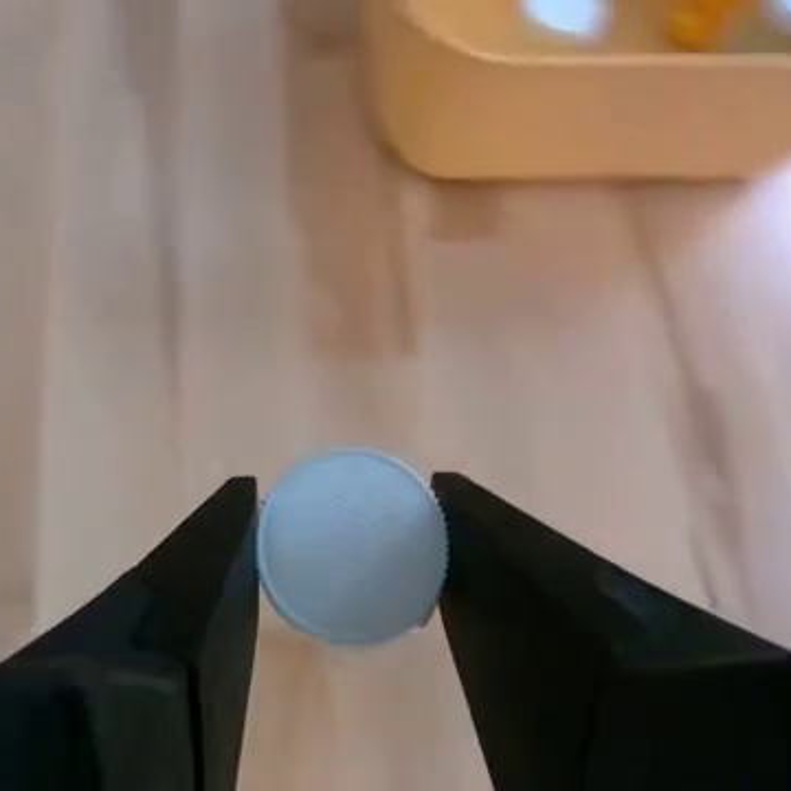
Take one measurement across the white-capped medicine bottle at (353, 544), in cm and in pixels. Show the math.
Real size ≈ 2.5 cm
Edge pixels: (353, 449), (353, 644)
Size in the image = 644 - 449 = 195 px
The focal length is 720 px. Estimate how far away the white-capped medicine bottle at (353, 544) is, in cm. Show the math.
Depth = focal length · real size / size in the image = 720 · 2.5 / 195 = 9.2 cm
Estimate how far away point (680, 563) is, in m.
0.239
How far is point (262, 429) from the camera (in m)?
0.243
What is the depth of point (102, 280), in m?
0.258
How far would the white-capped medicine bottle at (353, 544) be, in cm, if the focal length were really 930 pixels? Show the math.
Depth = focal length · real size / size in the image = 930 · 2.5 / 195 = 11.9 cm
